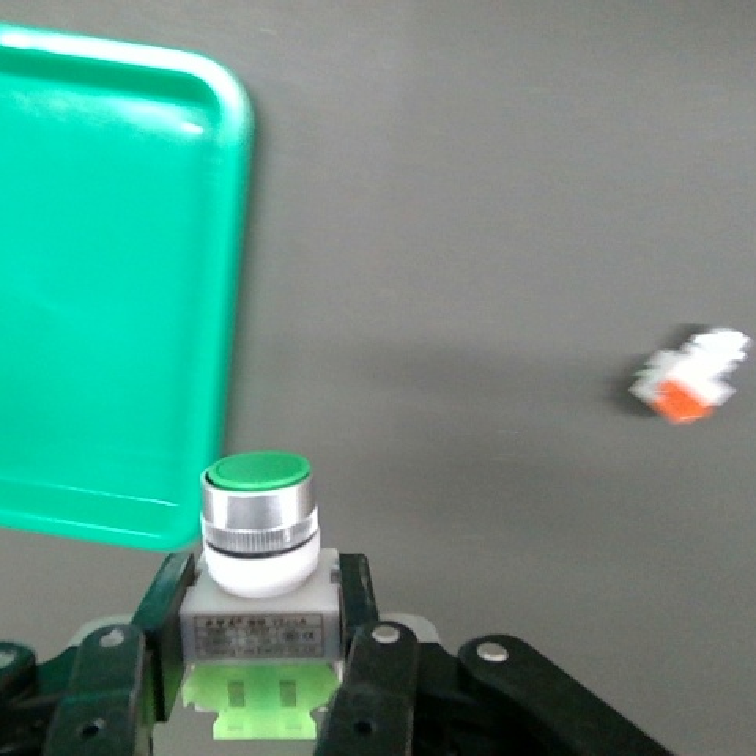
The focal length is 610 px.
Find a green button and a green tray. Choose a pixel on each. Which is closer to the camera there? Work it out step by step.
Green button: at (254, 471), depth ~ 15.1 cm
Green tray: at (33, 189), depth ~ 39.9 cm
Compare the depths: 15.1 < 39.9
Closer: green button
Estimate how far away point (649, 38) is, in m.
0.356
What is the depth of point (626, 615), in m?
0.475
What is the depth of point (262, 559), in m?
0.141
